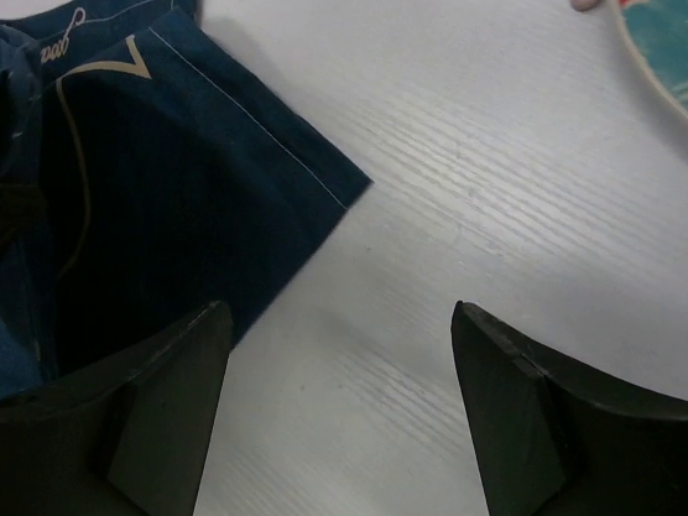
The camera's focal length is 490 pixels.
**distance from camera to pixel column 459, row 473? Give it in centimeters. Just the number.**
20.7

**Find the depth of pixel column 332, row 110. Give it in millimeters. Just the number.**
233

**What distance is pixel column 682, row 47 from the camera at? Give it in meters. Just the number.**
0.161

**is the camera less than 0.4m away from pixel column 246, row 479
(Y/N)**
Y.

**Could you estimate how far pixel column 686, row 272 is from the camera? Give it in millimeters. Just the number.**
178

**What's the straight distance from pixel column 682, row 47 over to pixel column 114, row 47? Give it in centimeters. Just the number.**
27.3

